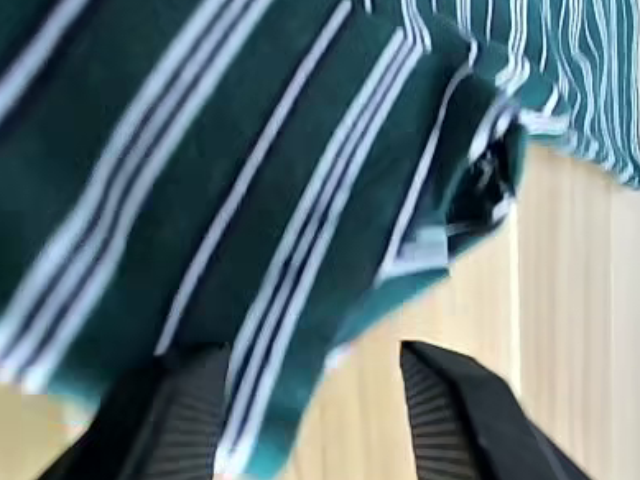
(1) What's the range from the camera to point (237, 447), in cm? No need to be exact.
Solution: 10cm, roughly.
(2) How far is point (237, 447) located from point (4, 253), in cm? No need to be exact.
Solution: Best guess: 6cm.
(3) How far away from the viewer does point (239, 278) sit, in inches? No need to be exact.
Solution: I'd estimate 4in.
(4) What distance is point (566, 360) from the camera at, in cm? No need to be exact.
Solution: Looks like 28cm.
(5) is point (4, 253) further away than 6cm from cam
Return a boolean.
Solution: true
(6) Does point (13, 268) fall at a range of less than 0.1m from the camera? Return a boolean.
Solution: true
